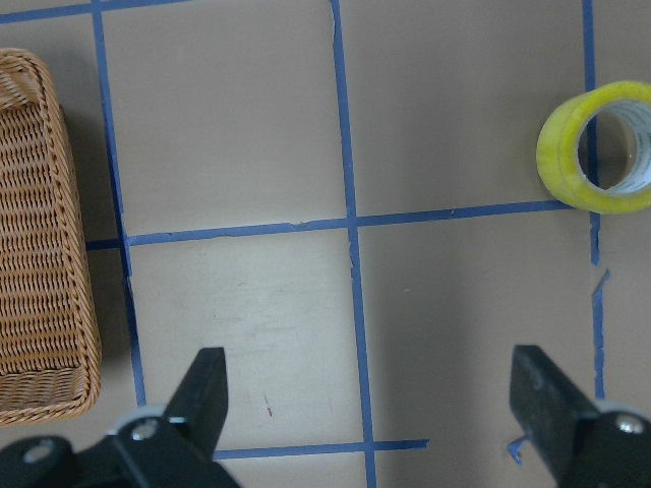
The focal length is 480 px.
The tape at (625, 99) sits 38.2 centimetres from the gripper's fingertips.
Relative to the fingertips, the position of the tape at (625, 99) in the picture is higher.
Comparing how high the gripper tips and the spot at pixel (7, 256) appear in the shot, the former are lower.
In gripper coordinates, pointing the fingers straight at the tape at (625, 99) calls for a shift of 23.3 centimetres to the right and 10.8 centimetres up.
